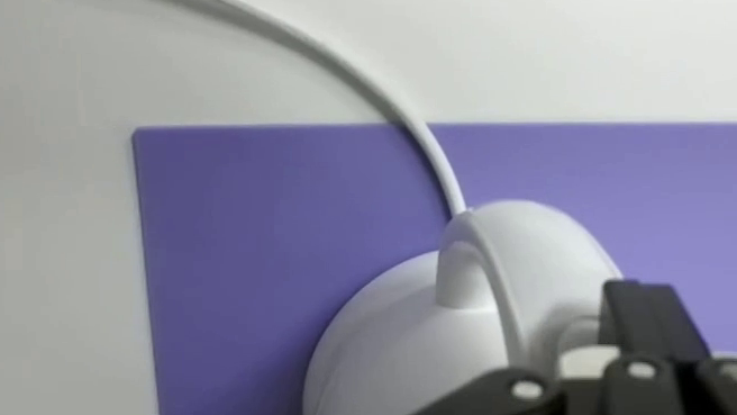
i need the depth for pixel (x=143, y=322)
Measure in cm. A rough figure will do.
34 cm

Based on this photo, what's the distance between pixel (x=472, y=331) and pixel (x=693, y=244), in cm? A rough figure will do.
14 cm

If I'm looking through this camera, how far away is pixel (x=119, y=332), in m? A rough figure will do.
0.34 m

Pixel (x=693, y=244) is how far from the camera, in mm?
353 mm

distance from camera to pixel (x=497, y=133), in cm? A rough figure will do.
33 cm

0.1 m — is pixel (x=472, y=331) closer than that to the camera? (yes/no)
no

